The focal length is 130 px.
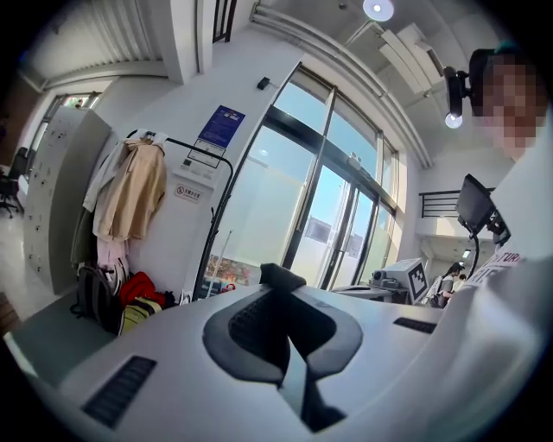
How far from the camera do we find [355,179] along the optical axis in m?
2.229

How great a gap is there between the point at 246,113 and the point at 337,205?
1886 millimetres

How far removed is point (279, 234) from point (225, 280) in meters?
0.982

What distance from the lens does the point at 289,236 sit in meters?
1.805

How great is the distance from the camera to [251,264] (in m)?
1.648

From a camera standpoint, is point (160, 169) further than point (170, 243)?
No

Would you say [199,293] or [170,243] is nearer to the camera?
[170,243]

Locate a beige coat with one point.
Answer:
(130,189)

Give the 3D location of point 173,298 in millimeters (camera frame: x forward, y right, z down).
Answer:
(976, -1029, 772)

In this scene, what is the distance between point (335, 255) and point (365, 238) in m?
0.994

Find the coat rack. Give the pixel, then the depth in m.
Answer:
(218, 212), 0.945 m

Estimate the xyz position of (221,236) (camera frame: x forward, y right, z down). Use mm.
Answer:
(1496, -669, 197)

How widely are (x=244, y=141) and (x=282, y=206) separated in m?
0.950

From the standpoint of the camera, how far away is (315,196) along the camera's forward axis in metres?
1.915

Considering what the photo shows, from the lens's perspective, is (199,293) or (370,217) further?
(370,217)

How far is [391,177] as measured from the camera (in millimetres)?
2935

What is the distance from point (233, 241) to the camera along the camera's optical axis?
155.6 centimetres

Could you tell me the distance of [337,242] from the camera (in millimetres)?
2050

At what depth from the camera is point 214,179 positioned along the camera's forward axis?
109.8 cm
